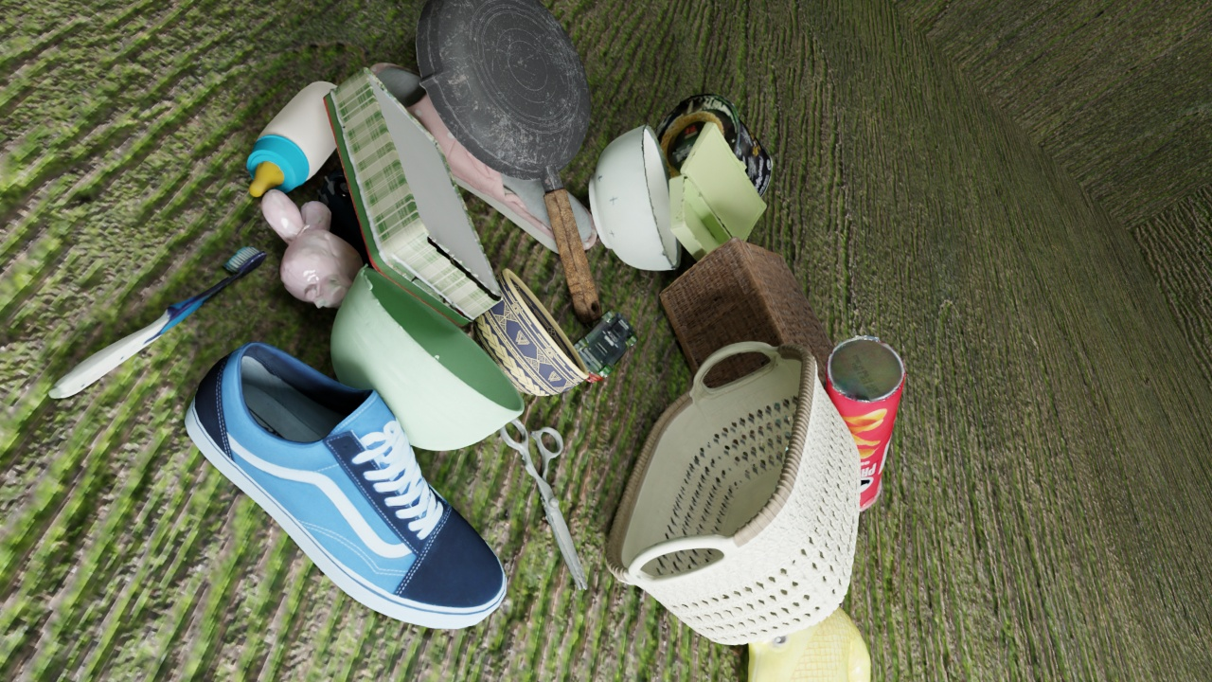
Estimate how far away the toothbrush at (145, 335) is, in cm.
57.2
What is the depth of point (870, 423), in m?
0.809
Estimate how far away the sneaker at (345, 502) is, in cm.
54.7
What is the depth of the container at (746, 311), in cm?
92.2
